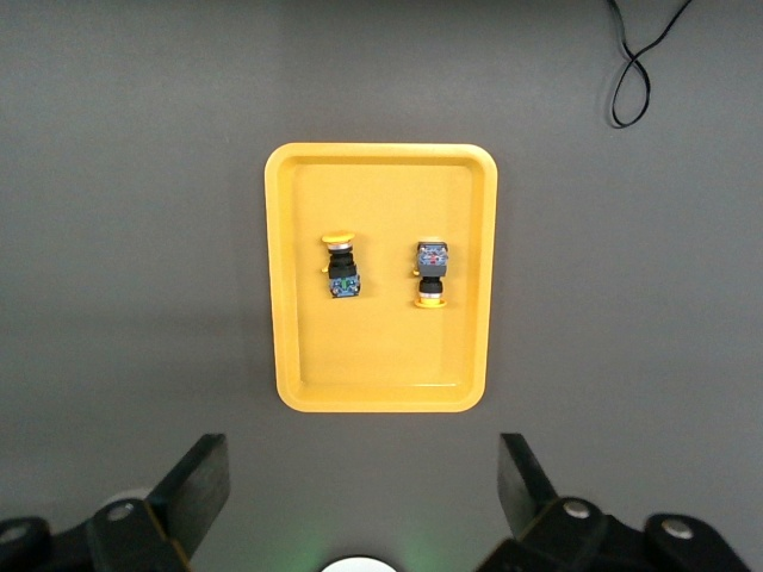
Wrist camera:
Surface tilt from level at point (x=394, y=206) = 0°
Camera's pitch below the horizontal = 76°
